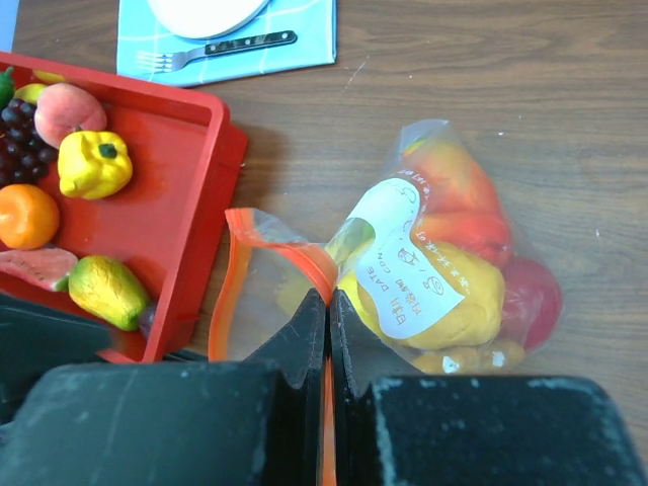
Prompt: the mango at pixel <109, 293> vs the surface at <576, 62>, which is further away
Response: the mango at pixel <109, 293>

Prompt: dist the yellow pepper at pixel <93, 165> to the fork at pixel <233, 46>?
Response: 21.2 cm

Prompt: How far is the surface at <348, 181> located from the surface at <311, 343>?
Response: 33.6 cm

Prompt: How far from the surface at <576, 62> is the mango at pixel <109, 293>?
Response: 52.2 cm

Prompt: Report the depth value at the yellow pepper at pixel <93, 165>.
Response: 45.4 cm

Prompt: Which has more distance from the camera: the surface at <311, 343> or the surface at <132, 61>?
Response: the surface at <132, 61>

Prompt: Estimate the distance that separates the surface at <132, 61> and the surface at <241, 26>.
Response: 16.8 cm

